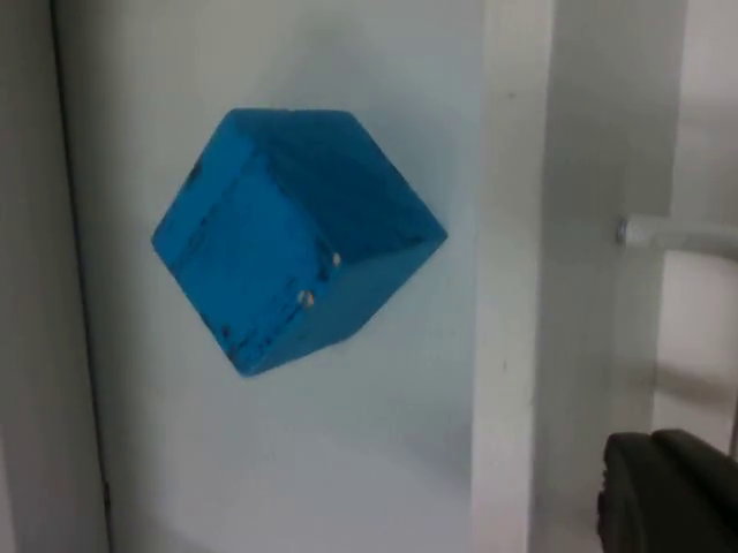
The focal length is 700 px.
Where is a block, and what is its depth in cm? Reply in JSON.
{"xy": [294, 236], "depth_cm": 17.1}
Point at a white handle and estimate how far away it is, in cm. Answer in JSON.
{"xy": [680, 236], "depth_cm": 15.8}
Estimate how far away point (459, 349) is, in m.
0.21
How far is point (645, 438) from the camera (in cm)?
11.5
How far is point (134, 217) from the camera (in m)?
0.29
